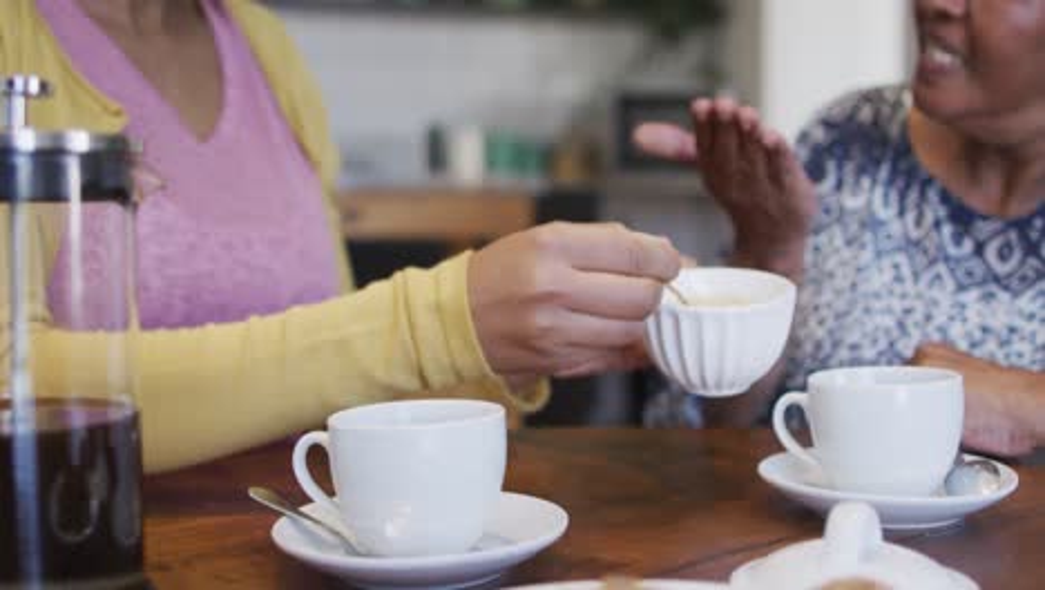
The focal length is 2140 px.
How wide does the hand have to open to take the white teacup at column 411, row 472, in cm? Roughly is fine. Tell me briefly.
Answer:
Approximately 11 cm.
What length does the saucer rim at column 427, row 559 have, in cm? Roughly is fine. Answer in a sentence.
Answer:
It's 15 cm long.
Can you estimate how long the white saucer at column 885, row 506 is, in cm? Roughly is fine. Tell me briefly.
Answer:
Somewhere around 14 cm.
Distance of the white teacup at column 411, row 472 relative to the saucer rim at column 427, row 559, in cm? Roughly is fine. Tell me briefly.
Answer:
Roughly 5 cm in a straight line.
